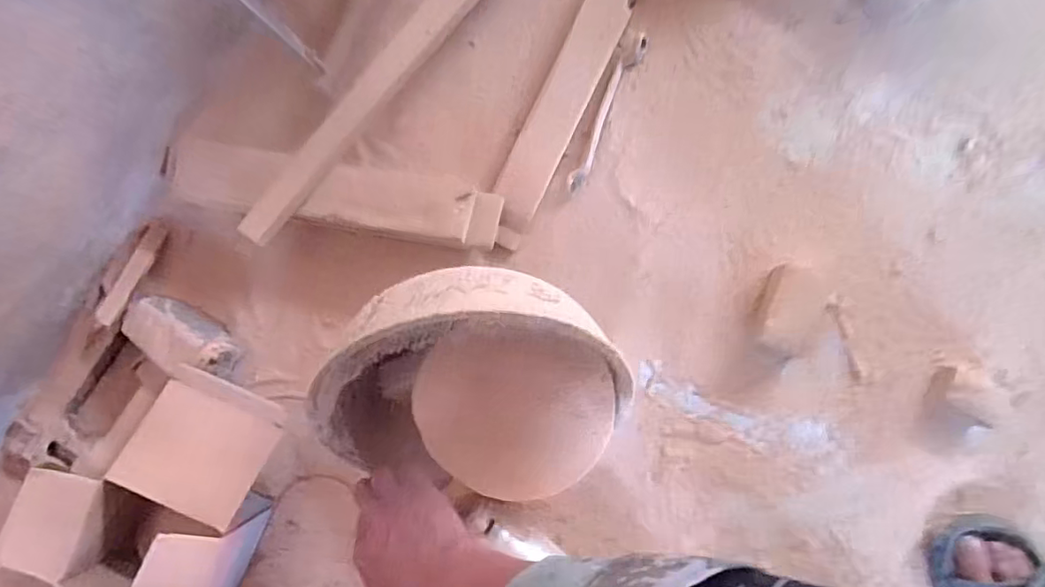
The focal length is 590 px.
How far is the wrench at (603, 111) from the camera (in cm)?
65.4
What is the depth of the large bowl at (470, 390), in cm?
51.7
